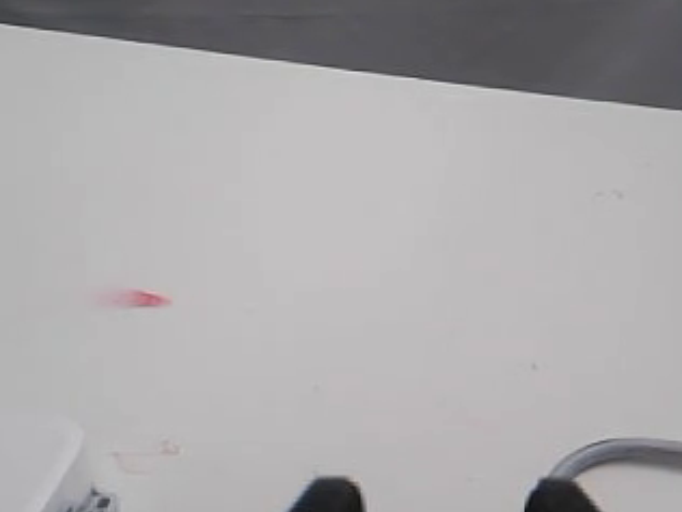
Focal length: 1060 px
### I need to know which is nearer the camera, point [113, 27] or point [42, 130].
point [42, 130]

